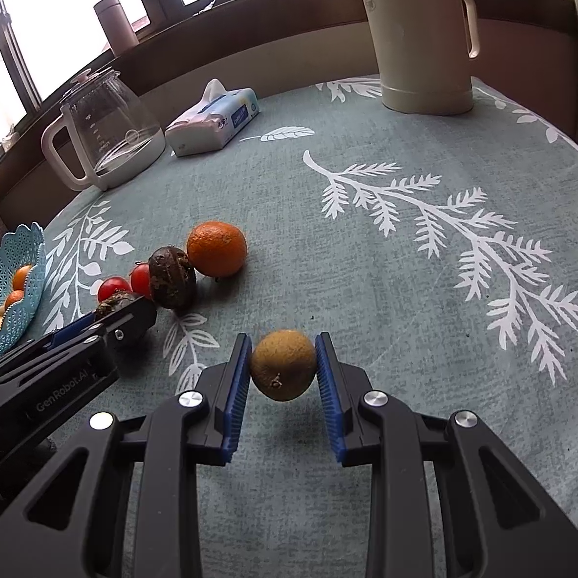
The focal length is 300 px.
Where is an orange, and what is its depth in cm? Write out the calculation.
Position in the image: (216, 248)
Endpoints: (187, 243), (245, 255)
Size in pixels = √((245 - 187)² + (255 - 243)²) = 59 px
Physical size ≈ 3.9 cm
Depth = focal length · physical size / size in pixels = 300 · 3.9 / 59 = 19.8 cm
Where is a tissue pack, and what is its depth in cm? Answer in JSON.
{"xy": [211, 122], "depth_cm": 35.1}
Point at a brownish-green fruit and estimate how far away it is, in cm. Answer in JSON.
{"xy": [284, 358], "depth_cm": 10.7}
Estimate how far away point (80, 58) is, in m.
0.575
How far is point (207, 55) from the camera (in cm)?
49.3
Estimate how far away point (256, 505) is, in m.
0.095
